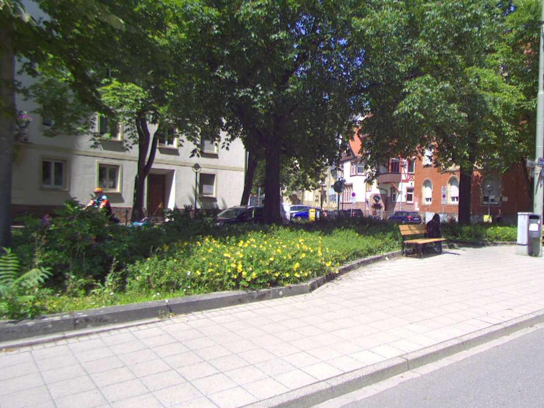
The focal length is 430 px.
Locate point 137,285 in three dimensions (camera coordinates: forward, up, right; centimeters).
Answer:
(586, -103, -175)

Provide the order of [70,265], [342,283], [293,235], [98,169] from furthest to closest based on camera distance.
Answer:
[98,169] → [293,235] → [342,283] → [70,265]

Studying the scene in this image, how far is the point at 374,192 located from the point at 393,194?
2706 millimetres

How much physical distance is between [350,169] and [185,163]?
38.8 metres

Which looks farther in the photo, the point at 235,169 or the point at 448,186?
the point at 448,186

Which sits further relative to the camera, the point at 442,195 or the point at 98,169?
the point at 442,195

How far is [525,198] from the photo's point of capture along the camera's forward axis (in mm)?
36609

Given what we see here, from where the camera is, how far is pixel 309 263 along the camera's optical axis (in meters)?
7.12

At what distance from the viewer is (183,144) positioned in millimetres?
29886

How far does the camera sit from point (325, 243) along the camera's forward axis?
867 centimetres

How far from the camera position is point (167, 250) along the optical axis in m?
6.56

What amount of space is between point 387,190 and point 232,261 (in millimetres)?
56112

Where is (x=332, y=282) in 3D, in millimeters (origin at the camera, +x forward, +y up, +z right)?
(7191, -1281, 1039)

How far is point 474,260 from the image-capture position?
10.7 metres

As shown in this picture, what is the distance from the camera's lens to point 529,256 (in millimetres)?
11984

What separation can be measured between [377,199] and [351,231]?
5052cm

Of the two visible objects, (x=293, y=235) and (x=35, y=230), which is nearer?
(x=35, y=230)

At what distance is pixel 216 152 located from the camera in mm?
31225

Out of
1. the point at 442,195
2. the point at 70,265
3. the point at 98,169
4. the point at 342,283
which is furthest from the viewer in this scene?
the point at 442,195

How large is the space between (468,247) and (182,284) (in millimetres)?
10938

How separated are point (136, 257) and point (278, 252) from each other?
228 centimetres

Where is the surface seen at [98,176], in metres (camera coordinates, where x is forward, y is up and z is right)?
(31.20, 1.80, -11.89)

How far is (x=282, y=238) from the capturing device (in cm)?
915
